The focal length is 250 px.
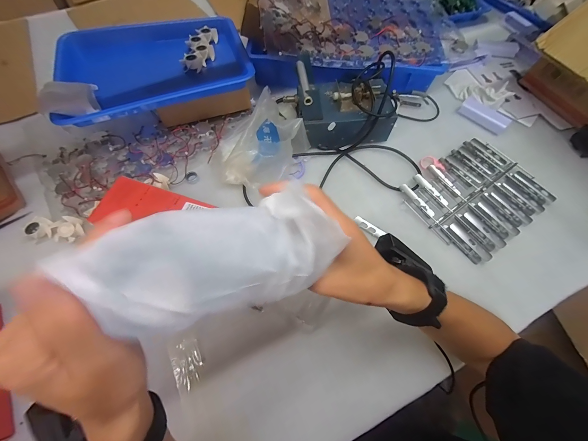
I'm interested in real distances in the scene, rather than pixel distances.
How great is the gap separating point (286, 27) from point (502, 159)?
49.8cm

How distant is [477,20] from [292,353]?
3.407 ft

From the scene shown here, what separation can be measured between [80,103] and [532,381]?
71.1 cm

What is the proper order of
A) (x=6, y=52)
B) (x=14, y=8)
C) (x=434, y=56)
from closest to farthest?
(x=434, y=56) < (x=6, y=52) < (x=14, y=8)

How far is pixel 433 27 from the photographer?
22.56 inches

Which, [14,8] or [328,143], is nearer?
[328,143]

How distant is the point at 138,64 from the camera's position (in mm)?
536

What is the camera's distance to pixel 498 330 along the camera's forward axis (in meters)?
0.288

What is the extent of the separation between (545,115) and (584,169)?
0.144 metres

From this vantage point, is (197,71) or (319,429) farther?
(197,71)

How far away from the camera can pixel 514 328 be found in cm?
36.5

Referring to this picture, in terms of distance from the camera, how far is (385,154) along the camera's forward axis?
498mm

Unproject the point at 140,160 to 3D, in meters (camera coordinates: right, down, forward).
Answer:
(-0.299, -0.118, 0.484)

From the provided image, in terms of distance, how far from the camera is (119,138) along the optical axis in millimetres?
506

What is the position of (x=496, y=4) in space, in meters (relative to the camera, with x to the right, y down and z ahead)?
(0.609, -0.647, 0.744)

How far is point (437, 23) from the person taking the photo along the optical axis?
0.579 meters

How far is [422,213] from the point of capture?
0.446 meters

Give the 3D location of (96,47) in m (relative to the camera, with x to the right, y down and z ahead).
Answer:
(-0.394, -0.345, 0.494)

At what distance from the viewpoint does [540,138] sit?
0.537 meters

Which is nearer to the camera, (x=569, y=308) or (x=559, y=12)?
(x=569, y=308)

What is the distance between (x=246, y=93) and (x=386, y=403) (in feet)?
1.926

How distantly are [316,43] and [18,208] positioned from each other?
2.059 ft

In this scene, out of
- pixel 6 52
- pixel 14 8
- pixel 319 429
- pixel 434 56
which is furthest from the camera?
pixel 14 8
